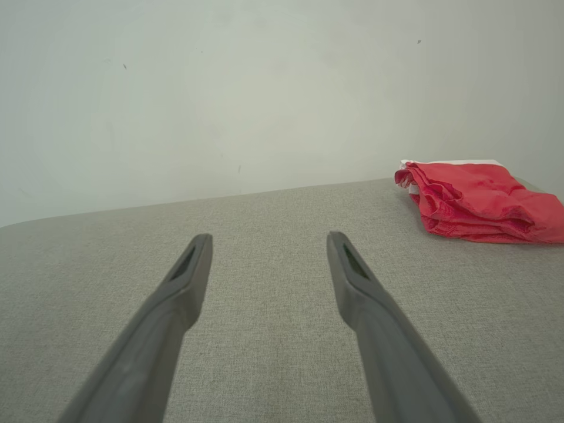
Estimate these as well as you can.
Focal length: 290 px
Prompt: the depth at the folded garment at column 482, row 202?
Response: It's roughly 287 millimeters from the lens.

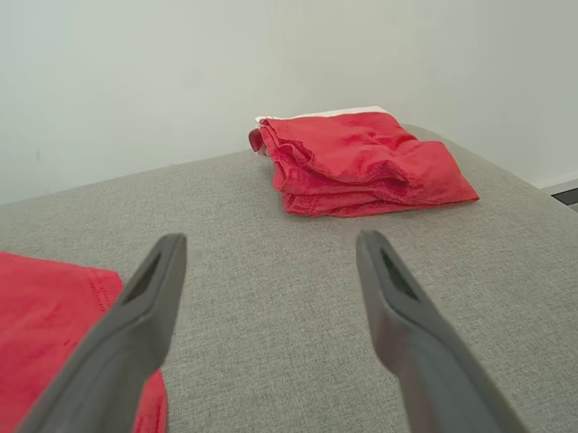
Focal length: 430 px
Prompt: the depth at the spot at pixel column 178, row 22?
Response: It's roughly 549 millimeters from the lens.

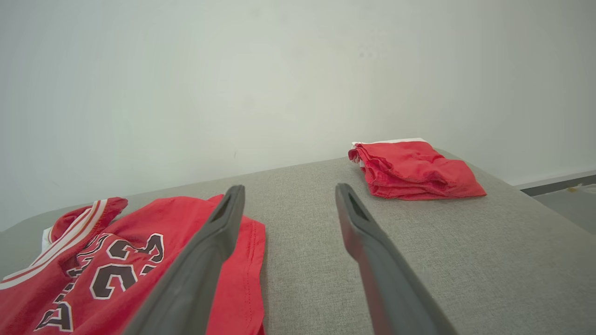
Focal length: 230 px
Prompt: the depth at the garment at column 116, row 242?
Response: It's roughly 285 millimeters from the lens.

